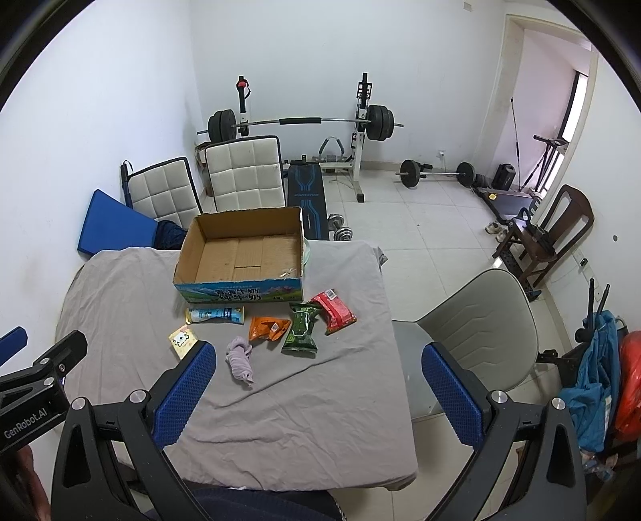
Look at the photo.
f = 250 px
1. What's the range from the camera to the spot at pixel (447, 124)?
6.6 ft.
2. Can you tell me whether the grey chair @ (477, 325) or the spot at pixel (295, 108) is closer to the camera?
The grey chair @ (477, 325).
3. Say the depth of the spot at pixel (441, 121).
6.5 ft.
4. Estimate depth: the spot at pixel (294, 66).
5.0 ft.
5. Compare the spot at pixel (335, 297) with the spot at pixel (353, 140): which one is closer to the camera?
The spot at pixel (335, 297).
6. Estimate the true distance between the spot at pixel (441, 121) and the grey chair @ (477, 325).
7.5 ft.
7. Let me check the distance from the spot at pixel (335, 297) to the spot at pixel (295, 108).
6.4 ft.
